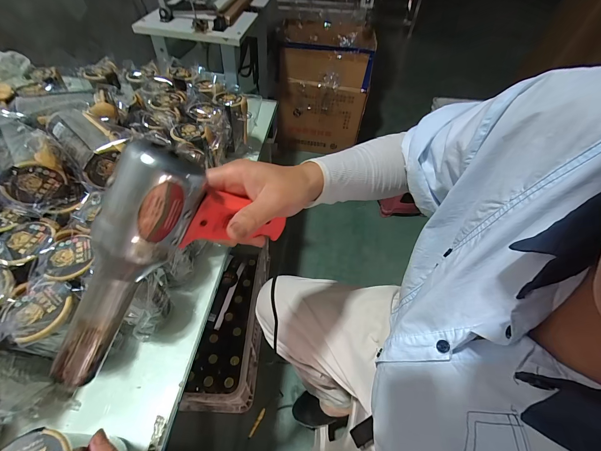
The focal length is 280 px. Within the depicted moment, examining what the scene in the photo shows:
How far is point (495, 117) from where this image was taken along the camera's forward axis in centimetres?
23.9

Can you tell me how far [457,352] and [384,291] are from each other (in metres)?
0.258

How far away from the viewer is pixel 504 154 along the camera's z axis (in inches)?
9.03

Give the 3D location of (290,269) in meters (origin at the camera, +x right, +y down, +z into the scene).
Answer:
(-0.044, 0.192, 1.215)

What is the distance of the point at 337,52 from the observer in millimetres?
1268

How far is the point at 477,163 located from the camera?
0.821 ft

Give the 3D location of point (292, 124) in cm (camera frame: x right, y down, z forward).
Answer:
(-4.5, -55.7, 155.0)

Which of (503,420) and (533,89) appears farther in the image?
(533,89)

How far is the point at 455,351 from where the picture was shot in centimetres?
25.4

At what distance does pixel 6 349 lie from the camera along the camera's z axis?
0.961 ft

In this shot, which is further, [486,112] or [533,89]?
[486,112]

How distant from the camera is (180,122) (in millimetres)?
543

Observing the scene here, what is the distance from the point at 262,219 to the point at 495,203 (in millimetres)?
196

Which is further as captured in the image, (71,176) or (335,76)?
(335,76)

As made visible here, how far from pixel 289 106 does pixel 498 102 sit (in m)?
1.367

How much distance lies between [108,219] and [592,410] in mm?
278

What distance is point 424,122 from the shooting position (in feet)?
1.061

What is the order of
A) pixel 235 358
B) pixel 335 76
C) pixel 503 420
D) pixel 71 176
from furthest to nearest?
pixel 335 76 → pixel 235 358 → pixel 71 176 → pixel 503 420

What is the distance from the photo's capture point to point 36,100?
44.5cm

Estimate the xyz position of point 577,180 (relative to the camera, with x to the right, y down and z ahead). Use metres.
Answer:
(0.179, -0.029, 0.181)

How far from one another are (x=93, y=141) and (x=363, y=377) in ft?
1.761

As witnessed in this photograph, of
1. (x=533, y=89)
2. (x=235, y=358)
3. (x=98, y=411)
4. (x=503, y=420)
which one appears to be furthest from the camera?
(x=235, y=358)

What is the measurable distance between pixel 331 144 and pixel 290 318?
1297mm
